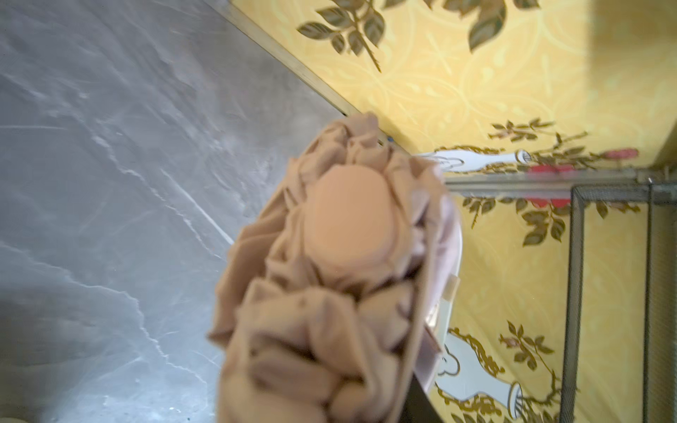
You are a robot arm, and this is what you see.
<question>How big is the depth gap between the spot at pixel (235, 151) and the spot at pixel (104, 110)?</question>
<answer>Around 7.4 cm.</answer>
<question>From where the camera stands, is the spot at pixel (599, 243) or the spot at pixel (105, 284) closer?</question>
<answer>The spot at pixel (105, 284).</answer>
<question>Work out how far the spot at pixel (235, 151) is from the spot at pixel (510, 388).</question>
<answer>Around 67.2 cm.</answer>
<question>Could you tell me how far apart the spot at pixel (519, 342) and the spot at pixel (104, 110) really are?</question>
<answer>Around 73.8 cm.</answer>
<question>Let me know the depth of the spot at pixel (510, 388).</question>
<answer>Around 49.4 cm.</answer>
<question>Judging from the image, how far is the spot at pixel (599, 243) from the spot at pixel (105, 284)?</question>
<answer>Around 73.9 cm.</answer>
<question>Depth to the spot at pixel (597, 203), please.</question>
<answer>Around 46.6 cm.</answer>
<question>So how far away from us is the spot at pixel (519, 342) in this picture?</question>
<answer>Around 50.1 cm.</answer>
